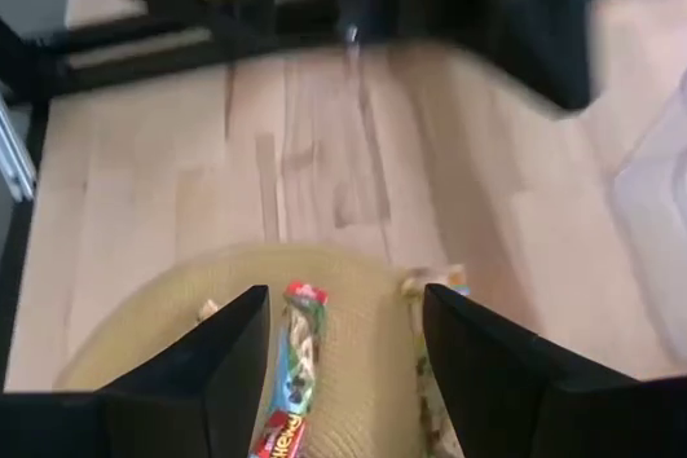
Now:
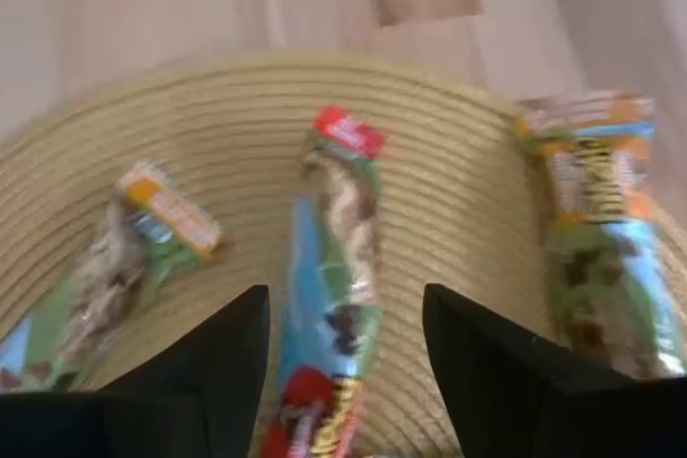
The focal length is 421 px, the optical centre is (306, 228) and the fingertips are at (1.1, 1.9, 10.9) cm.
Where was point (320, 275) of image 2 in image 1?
[286, 363]
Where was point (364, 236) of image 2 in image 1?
[309, 344]
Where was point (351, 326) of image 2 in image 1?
[297, 389]
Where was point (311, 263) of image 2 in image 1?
[283, 356]
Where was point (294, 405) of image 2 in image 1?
[270, 426]
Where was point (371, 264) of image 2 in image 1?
[312, 358]
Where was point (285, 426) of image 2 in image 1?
[264, 436]
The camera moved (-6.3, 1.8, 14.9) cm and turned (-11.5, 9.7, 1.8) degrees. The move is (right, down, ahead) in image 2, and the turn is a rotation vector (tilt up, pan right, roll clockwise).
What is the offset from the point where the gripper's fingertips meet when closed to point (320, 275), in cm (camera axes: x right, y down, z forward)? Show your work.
In image 1: (286, 363)
Lens distortion: small
Without the rotation = (286, 363) rotated by (11.5, -9.7, -1.8) degrees = (218, 278)
Shift in x = 218 - 320 = -102 px
Pixels from centre = 218 - 306 = -88 px
Depth = (focal length * move right - pixels from centre * move ahead) / shift = (421 * (-6.3) - (-88) * 14.9) / (-102) = (-2652.3 - (-1311.2)) / (-102) = -1341.1 / (-102) = 13.1 cm
Right of the camera = (x - centre x) * depth / focal length = (320 - 306) * 13.1 / 421 = 0.4 cm
Down from the camera = (y - centre y) * depth / focal length = (275 - 228) * 13.1 / 421 = 1.5 cm
From the fingertips = (right, down, depth) - fingertips = (0.4, 1.5, 13.1) - (1.1, 1.9, 10.9) = (-0.7, -0.4, 2.2) cm
Between the fingers? no
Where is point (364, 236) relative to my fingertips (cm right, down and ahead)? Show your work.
In image 1: (309, 344)
Lens distortion: small
Without the rotation = (309, 344) rotated by (11.5, -9.7, -1.8) degrees = (240, 258)
Shift in x = 240 - 364 = -124 px
Pixels from centre = 240 - 306 = -66 px
Depth = (focal length * move right - pixels from centre * move ahead) / shift = (421 * (-6.3) - (-66) * 14.9) / (-124) = (-2652.3 - (-983.4)) / (-124) = -1668.9 / (-124) = 13.5 cm
Right of the camera = (x - centre x) * depth / focal length = (364 - 306) * 13.5 / 421 = 1.9 cm
Down from the camera = (y - centre y) * depth / focal length = (236 - 228) * 13.5 / 421 = 0.3 cm
From the fingertips = (right, down, depth) - fingertips = (1.9, 0.3, 13.5) - (1.1, 1.9, 10.9) = (0.8, -1.6, 2.6) cm
Between the fingers? no
